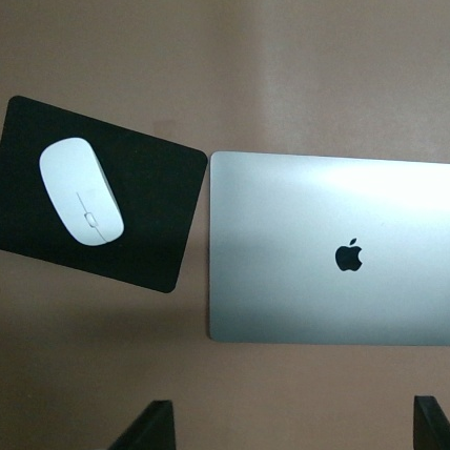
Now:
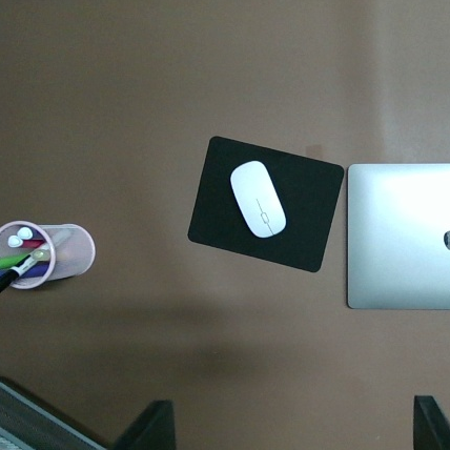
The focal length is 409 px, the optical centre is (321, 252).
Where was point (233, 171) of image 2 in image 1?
[45, 151]
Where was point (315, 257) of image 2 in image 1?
[168, 273]
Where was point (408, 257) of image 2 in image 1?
[289, 277]
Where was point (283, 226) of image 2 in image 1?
[120, 232]
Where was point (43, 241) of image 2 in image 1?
out of view
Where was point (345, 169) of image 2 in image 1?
[208, 157]
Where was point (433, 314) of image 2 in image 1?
[320, 349]
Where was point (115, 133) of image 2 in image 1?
out of view
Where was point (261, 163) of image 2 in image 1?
[86, 141]
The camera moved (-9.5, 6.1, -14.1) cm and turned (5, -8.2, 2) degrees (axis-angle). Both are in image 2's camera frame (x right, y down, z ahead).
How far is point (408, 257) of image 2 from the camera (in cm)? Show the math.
Match in image 1: (289, 277)
Lens distortion: small
Without the rotation = (289, 277) rotated by (-5, 8.2, -2) degrees = (349, 313)
Shift in x = 349 - 408 = -59 px
Pixels from centre = 349 - 321 = 28 px
Depth = (focal length · move right - pixels from centre · move ahead) / shift = (409 · (-9.5) - 28 · (-14.1)) / (-59) = (-3885.5 - (-394.8)) / (-59) = -3490.7 / (-59) = 59.2 cm
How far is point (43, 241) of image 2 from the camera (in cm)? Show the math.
Match in image 1: out of view, so can't triangulate
Depth by eye ≈ 54.9 cm
